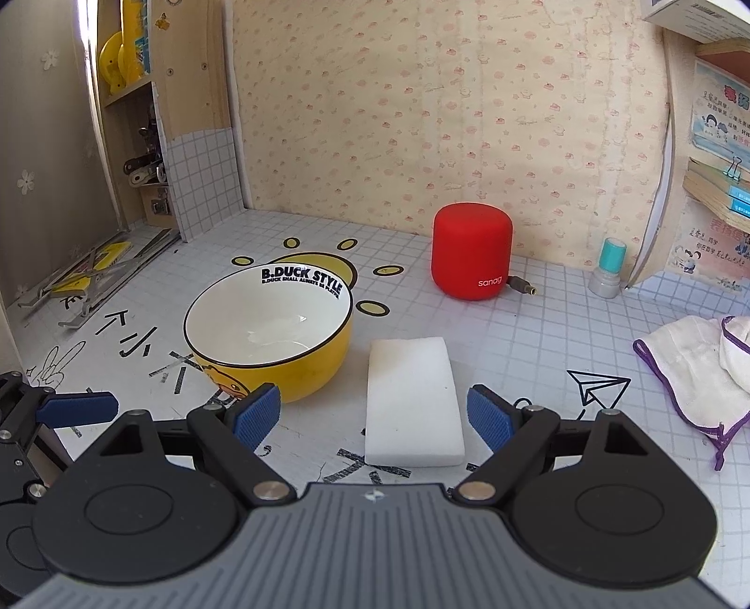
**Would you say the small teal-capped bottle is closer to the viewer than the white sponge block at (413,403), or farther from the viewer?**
farther

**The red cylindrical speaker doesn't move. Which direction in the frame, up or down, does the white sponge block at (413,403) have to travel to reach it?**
up

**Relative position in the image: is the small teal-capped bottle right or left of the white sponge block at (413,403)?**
right

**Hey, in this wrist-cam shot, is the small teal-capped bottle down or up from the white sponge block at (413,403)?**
up

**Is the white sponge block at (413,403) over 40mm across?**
yes

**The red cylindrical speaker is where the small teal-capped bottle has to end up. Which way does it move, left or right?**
left

